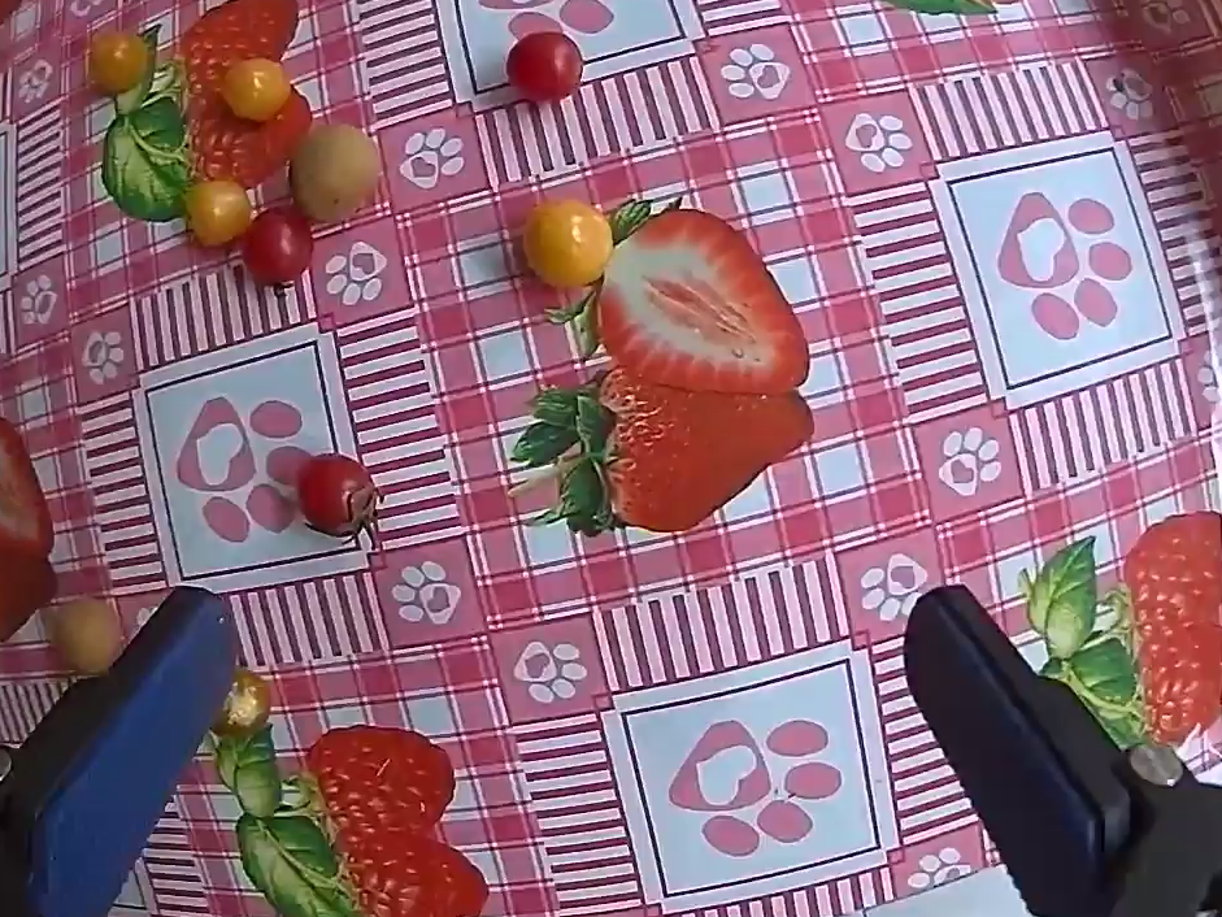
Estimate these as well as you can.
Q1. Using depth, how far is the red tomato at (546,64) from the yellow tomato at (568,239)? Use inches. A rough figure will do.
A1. Around 2 inches, point to point.

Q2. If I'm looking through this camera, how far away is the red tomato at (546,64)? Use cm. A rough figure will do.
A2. Its depth is about 21 centimeters.

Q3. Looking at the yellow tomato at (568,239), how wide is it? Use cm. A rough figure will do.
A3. Close to 2 centimeters.

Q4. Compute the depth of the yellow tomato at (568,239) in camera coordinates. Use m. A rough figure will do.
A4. The yellow tomato at (568,239) sits about 0.21 meters away.

